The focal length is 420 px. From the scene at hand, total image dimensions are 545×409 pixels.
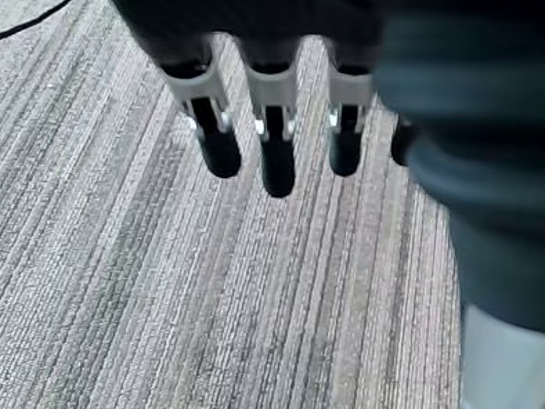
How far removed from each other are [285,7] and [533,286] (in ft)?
0.19

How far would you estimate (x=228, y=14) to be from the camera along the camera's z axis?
79 mm

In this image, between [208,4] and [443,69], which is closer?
[443,69]

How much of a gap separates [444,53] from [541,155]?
1.7 centimetres

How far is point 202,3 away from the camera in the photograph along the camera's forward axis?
0.256 ft

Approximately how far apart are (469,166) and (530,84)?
0.039 ft

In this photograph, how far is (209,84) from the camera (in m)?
0.13

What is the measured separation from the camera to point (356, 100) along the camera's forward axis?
14.9cm

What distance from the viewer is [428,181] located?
60mm

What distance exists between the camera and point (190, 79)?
0.13m

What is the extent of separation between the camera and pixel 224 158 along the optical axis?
0.17 metres

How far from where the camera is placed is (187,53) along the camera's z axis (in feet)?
0.36

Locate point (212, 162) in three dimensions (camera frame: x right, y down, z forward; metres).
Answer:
(-0.023, -0.016, 0.174)

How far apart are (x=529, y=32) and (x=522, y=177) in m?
0.02

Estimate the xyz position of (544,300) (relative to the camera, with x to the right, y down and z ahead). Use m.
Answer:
(0.041, 0.014, 0.057)

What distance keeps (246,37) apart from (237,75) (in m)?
0.47

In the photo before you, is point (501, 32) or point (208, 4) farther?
point (208, 4)

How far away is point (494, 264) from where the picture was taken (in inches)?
2.31

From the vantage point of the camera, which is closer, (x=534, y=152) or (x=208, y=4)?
(x=534, y=152)

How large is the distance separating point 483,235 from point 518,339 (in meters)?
0.02

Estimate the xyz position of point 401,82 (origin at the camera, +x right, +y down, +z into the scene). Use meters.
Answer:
(0.016, -0.015, 0.053)
